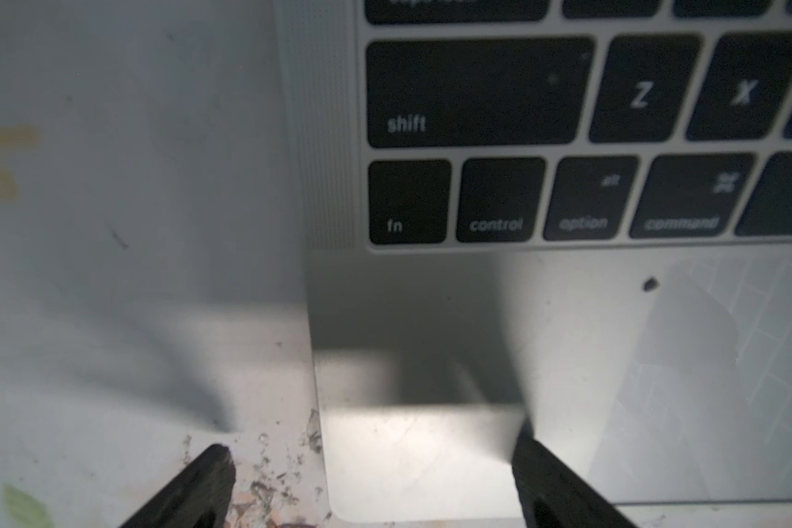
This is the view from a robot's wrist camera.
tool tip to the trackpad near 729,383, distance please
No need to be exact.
0.10 metres.
